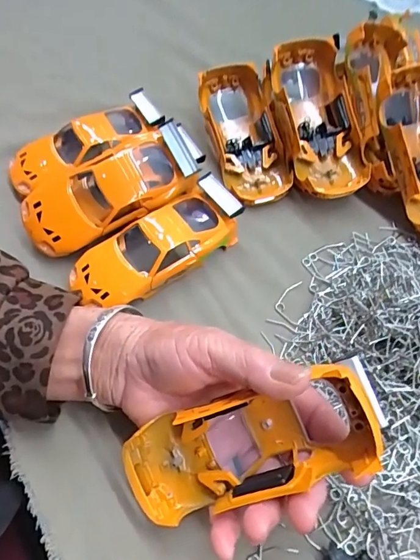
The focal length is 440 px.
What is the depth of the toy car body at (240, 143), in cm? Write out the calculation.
Edge pixels: (218, 67), (267, 203)
Actual size ≈ 12.4 cm
Size in the image = √((267 − 218)² + (203 − 67)²) = 145 px
Depth = focal length × actual size / size in the image = 440 × 12.4 / 145 = 37.6 cm
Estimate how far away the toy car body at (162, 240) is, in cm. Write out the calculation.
Edge pixels: (78, 293), (223, 202)
Actual size ≈ 12.6 cm
Size in the image = √((223 − 78)² + (293 − 202)²) = 171 px
Depth = focal length × actual size / size in the image = 440 × 12.6 / 171 = 32.4 cm
